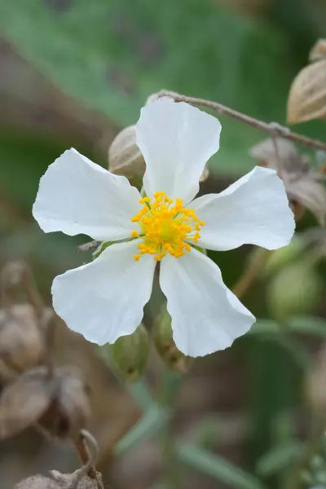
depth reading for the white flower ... 0.119 meters
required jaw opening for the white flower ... 0.024 meters
